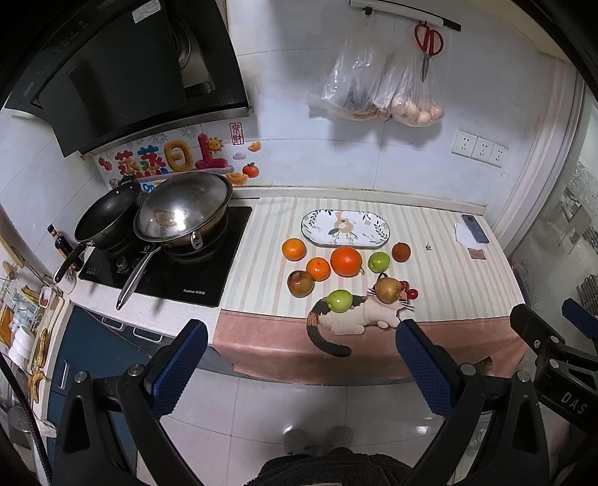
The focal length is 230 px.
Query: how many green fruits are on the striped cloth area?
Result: There are two green fruits.
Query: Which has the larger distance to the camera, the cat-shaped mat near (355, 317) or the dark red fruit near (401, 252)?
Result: The dark red fruit.
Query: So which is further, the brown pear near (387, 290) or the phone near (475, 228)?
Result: The phone.
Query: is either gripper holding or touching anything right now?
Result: No, both grippers look empty and aren't touching anything.
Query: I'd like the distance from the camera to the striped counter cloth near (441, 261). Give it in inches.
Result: 24.6 in.
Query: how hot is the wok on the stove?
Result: Can't tell the wok's temperature from a photo.
